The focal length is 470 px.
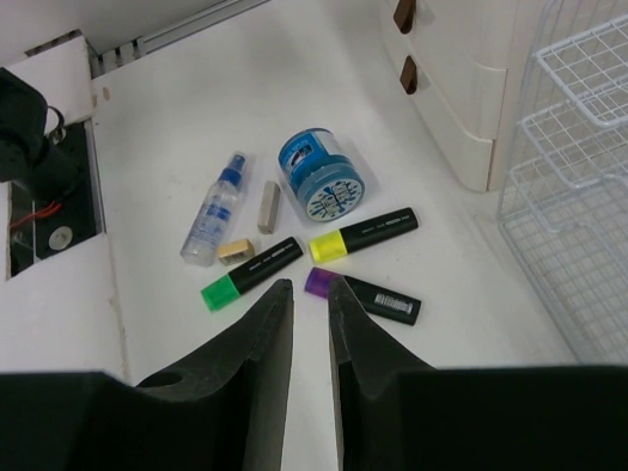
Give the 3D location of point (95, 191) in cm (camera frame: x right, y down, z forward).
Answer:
(-26.3, -5.3, 57.3)

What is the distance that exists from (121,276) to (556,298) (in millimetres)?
425

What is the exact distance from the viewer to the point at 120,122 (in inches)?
24.80

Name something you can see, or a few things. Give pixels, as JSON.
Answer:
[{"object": "purple highlighter", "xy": [363, 292]}]

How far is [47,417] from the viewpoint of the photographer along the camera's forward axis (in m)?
0.033

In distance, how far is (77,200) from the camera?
0.571 m

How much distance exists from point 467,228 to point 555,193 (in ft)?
0.294

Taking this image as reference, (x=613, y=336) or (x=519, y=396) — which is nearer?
(x=519, y=396)

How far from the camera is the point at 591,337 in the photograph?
1.212 ft

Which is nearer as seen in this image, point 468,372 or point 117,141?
point 468,372

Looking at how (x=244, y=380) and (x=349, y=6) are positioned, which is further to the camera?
(x=349, y=6)

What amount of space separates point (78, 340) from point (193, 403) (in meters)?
0.499

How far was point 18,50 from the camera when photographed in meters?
0.755

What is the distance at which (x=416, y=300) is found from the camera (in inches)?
16.05

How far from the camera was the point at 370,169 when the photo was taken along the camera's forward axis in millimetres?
498

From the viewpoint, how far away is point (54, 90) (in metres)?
0.694

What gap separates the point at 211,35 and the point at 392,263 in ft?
1.482

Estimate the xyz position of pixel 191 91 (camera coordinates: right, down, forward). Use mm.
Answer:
(-161, -191, 625)
